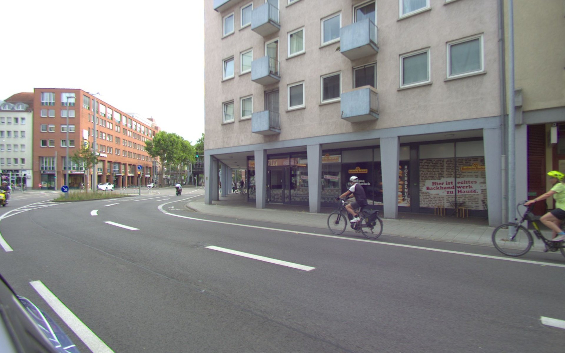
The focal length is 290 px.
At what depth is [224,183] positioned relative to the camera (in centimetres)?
3193

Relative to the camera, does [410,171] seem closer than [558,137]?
No

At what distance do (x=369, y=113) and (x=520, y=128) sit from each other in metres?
4.94

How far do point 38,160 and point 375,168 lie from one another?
252ft

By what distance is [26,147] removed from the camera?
213ft

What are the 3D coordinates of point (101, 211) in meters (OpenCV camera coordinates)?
(-9.45, 1.85, 15.67)

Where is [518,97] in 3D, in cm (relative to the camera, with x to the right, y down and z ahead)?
(753, -237, 920)

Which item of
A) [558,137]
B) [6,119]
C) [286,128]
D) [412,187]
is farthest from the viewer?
[6,119]

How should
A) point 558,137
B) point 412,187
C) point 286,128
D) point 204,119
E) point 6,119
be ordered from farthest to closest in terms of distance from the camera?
point 6,119, point 204,119, point 286,128, point 412,187, point 558,137

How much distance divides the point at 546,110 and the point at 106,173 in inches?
3435

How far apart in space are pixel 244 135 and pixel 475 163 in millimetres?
12088

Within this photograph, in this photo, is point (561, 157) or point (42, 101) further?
point (42, 101)

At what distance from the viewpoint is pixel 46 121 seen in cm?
6558

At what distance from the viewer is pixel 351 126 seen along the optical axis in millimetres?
13425

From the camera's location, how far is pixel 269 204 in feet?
63.2

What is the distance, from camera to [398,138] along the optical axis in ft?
39.7

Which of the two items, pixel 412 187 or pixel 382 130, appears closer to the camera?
pixel 382 130

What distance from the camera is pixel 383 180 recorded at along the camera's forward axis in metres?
15.5

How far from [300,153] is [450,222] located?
992 cm

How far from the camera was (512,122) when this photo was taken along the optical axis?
26.2 feet

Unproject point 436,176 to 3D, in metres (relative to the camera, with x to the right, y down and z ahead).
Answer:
(7.47, 0.06, 13.84)

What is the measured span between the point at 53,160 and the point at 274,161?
72.8 m

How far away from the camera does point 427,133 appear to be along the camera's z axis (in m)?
12.3
